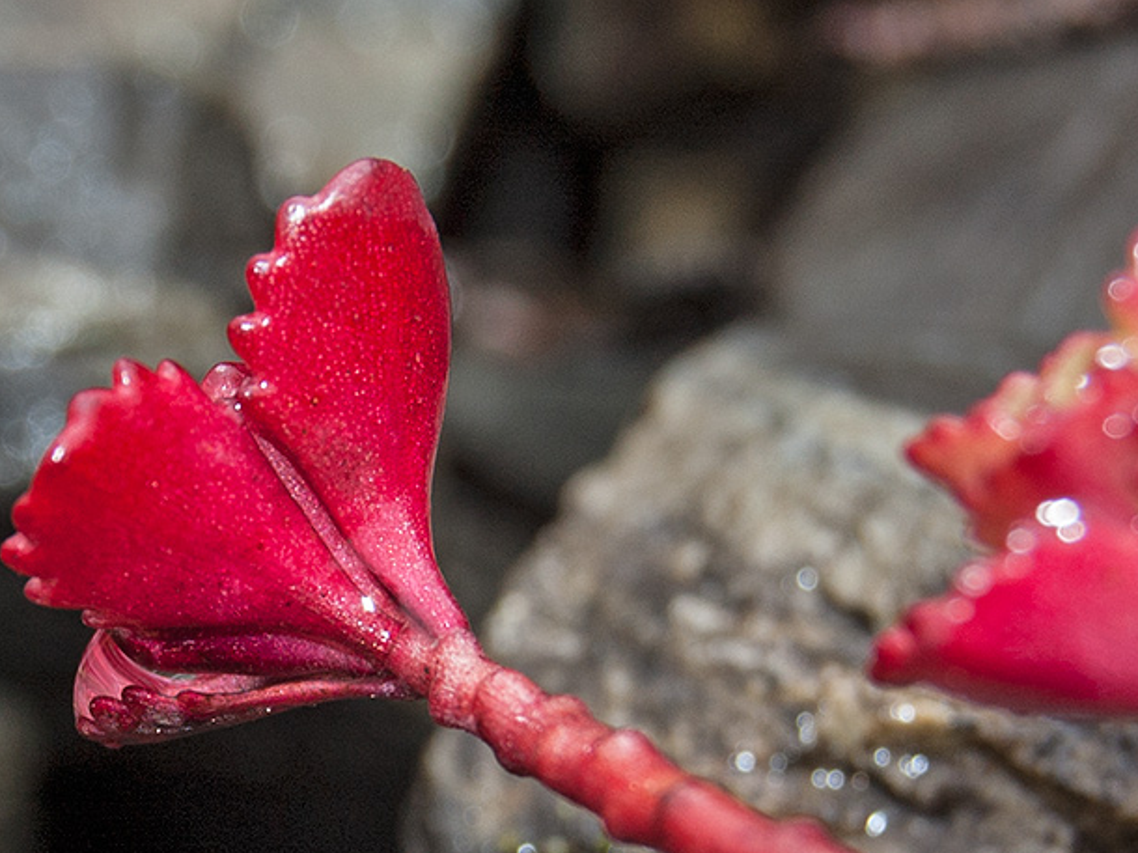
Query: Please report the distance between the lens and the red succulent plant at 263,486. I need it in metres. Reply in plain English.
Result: I'd say 0.08 m.
